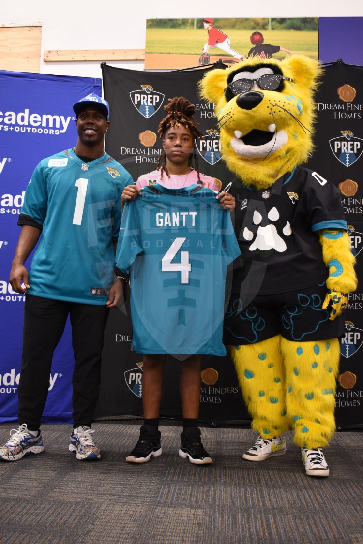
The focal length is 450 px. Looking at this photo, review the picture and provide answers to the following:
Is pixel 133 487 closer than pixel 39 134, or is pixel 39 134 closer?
pixel 133 487

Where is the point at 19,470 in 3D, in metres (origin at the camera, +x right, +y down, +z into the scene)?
(-0.61, 0.75, 1.71)

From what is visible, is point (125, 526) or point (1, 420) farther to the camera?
point (1, 420)

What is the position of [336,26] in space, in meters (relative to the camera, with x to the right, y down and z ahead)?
(1.32, -2.09, 3.85)

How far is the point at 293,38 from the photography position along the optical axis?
3.86 metres

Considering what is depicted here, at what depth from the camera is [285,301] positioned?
1.89 m

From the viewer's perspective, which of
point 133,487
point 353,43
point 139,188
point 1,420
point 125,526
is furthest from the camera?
point 353,43

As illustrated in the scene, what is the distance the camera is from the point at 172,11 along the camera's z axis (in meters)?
3.94

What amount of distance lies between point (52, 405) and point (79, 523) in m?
1.40

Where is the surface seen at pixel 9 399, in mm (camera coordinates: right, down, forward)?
(-975, 726, 2564)

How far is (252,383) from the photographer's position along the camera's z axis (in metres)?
1.92

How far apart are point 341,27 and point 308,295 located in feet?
10.0

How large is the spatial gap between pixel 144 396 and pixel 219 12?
3467mm

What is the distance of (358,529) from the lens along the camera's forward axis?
1.26m

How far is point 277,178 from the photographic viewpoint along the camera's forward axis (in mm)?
1993

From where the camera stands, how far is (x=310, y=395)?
5.92 ft

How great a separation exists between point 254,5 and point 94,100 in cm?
266

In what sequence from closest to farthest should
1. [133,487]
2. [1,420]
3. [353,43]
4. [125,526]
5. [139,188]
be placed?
1. [125,526]
2. [133,487]
3. [139,188]
4. [1,420]
5. [353,43]

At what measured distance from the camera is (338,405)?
8.38ft

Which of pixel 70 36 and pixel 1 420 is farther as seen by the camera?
pixel 70 36

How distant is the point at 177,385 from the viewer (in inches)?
103

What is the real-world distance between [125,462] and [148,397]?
0.90 feet

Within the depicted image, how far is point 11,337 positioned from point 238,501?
1.67 metres
